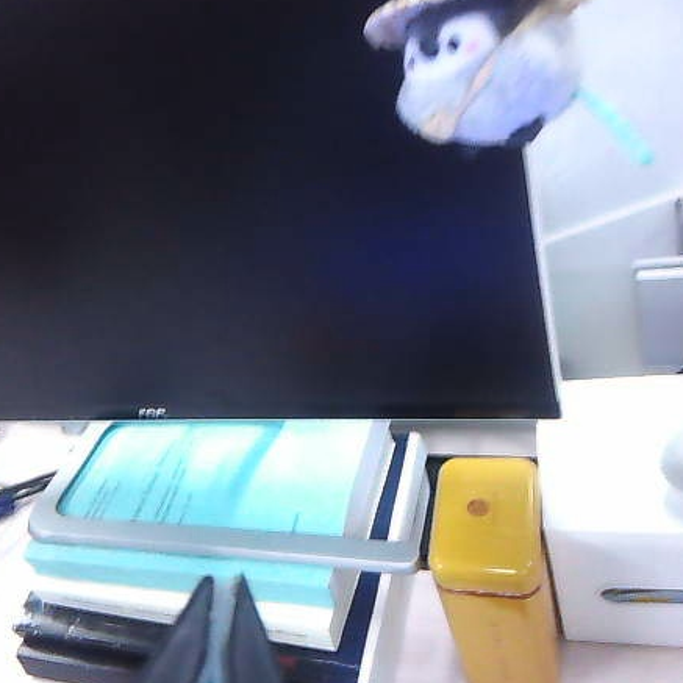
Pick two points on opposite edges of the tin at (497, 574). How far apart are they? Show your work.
True size ≈ 6.2 cm
Edge pixels: (434, 582), (547, 568)
Apparent size = √((547 - 434)² + (582 - 568)²) = 114 px
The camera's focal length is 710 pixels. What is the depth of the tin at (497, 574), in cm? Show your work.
Distance from the camera = focal length × true size / apparent size = 710 × 6.2 / 114 = 38.6 cm
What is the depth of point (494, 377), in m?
0.385
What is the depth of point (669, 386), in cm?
46.0
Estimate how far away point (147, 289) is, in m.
0.416
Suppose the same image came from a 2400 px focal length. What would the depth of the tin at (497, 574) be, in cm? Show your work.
Distance from the camera = focal length × true size / apparent size = 2400 × 6.2 / 114 = 130.5 cm
